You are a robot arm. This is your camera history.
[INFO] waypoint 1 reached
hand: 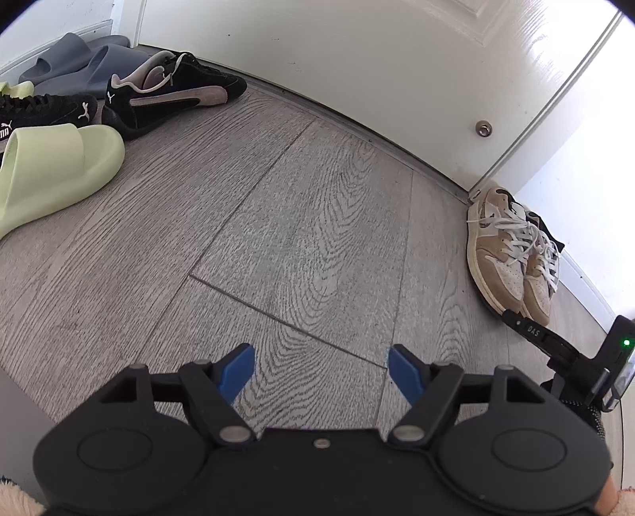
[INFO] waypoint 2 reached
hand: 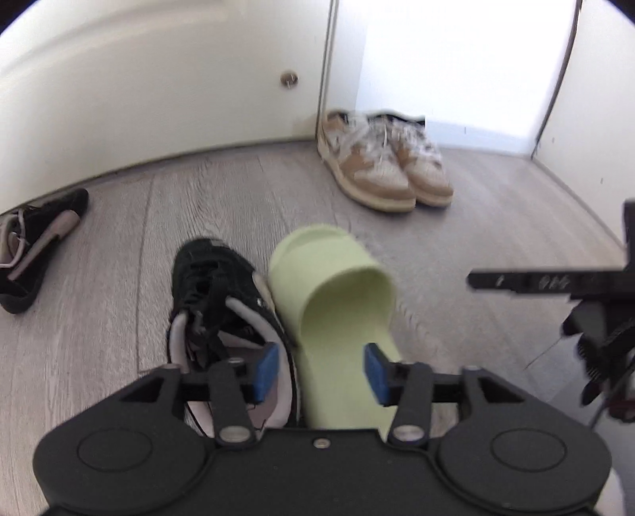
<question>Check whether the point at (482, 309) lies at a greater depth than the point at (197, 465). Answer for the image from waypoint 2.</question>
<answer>Yes.</answer>
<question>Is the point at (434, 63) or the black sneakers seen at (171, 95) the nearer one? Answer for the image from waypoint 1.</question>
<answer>The black sneakers seen at (171, 95) is closest.</answer>
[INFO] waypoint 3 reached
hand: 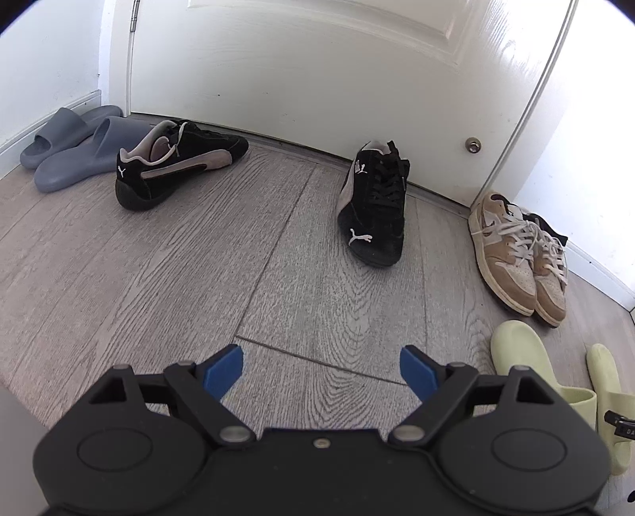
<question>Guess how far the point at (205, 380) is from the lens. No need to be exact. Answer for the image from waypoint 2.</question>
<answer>9 centimeters.</answer>
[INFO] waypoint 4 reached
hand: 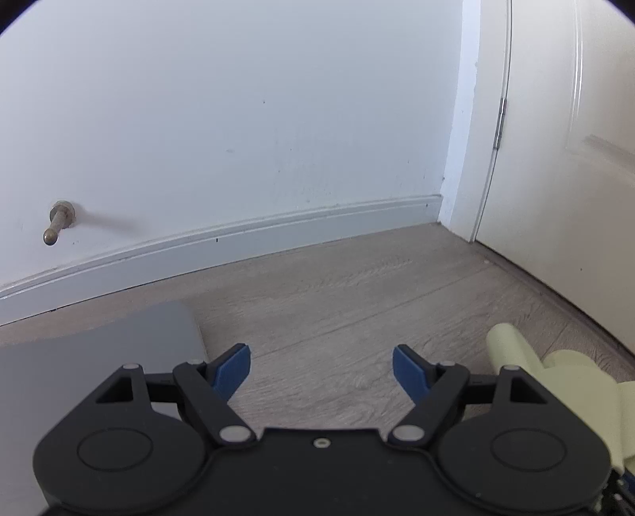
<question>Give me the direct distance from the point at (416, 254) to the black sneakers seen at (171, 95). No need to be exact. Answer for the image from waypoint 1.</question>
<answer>roughly 37 centimeters</answer>
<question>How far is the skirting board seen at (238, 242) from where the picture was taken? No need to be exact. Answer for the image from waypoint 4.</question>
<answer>44 centimeters from the camera.</answer>
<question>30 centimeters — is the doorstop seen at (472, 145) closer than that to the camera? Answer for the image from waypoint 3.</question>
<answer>No.</answer>
